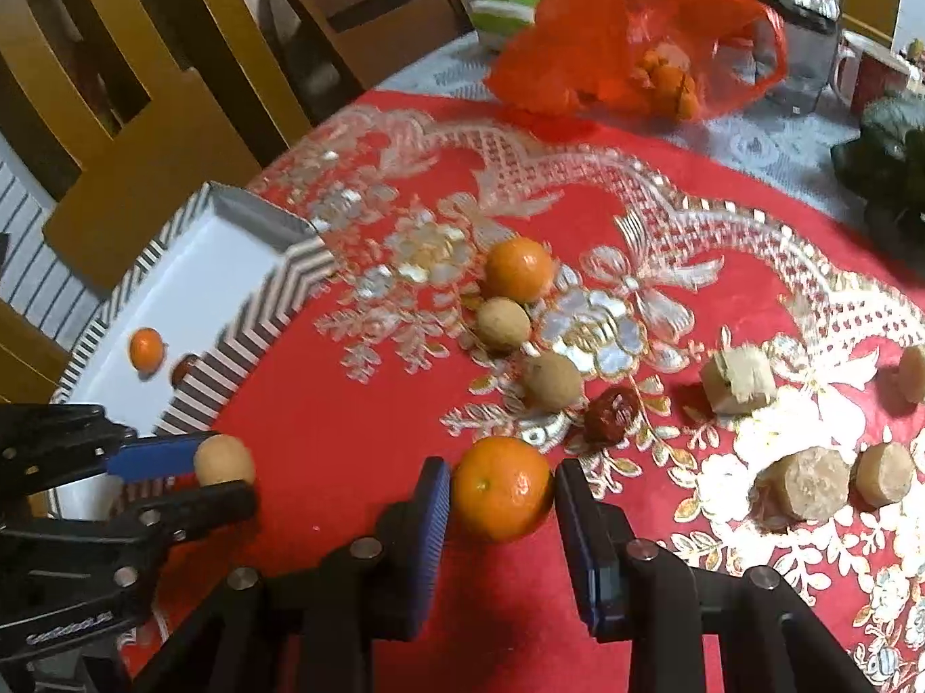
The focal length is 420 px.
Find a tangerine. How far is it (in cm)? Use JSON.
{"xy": [502, 488], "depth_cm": 11.1}
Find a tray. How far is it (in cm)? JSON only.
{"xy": [208, 269], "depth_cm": 28.9}
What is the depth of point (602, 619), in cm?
6.5
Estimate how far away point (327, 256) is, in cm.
23.6
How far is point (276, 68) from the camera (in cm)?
58.7
